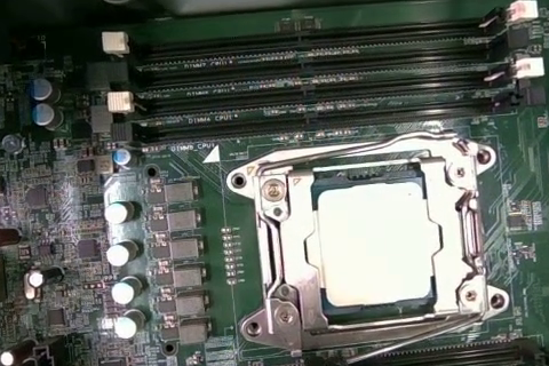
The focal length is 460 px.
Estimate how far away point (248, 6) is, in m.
0.169
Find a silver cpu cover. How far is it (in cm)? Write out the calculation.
Location: (392, 237)
Edges: (260, 254), (481, 228)
Size in pixels = √((481 - 260)² + (254 - 228)²) = 223 px
Actual size ≈ 8.3 cm
Distance = focal length · actual size / size in pixels = 460 · 8.3 / 223 = 17.1 cm
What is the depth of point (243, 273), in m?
0.170
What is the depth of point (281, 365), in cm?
17.0
